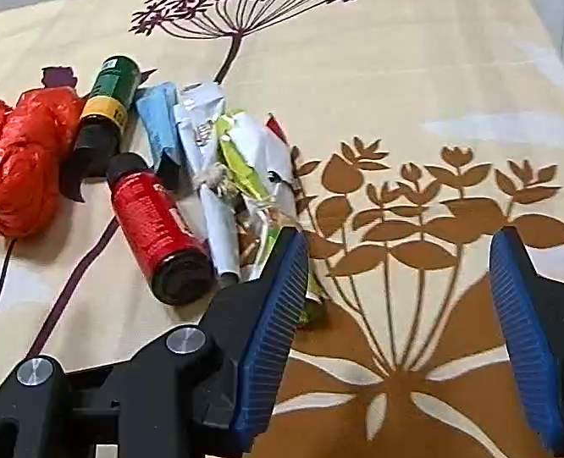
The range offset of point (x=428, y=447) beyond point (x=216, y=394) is 5 centimetres.
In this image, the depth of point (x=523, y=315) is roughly 9 centimetres.
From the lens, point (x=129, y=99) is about 25 centimetres away.
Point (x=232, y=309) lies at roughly 10 centimetres from the camera.
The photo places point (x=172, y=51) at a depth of 30 centimetres.
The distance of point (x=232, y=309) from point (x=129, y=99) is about 19 centimetres.
